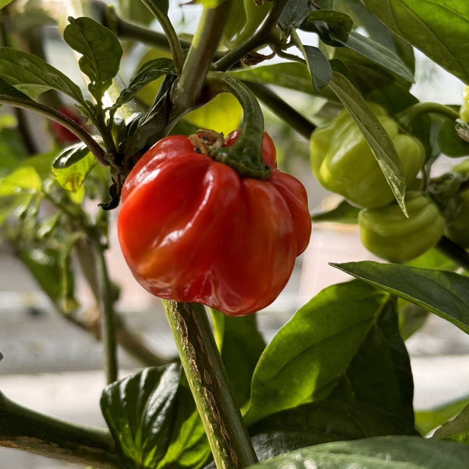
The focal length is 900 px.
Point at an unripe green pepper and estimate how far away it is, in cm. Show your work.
Position in the image: (360, 160)
Edge pixels: (311, 154), (421, 166)
Span in the image = sqrt((421 - 311)**2 + (166 - 154)**2) = 111 px
Real span ~ 3.7 cm
Distance = focal length * real span / span in the image = 900 * 3.7 / 111 = 30.0 cm
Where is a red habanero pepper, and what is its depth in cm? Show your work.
Position in the image: (210, 227)
Edge pixels: (122, 198), (296, 255)
Span in the image = sqrt((296 - 122)**2 + (255 - 198)**2) = 183 px
Real span ~ 4.6 cm
Distance = focal length * real span / span in the image = 900 * 4.6 / 183 = 22.6 cm
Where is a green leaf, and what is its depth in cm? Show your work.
Position in the image: (336, 356)
Edge pixels: (253, 382), (398, 335)
Span in the image = sqrt((398 - 253)**2 + (382 - 335)**2) = 152 px
Real span ~ 5.0 cm
Distance = focal length * real span / span in the image = 900 * 5.0 / 152 = 29.6 cm
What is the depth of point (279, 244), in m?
0.222
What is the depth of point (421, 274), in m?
0.254
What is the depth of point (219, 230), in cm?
22.3
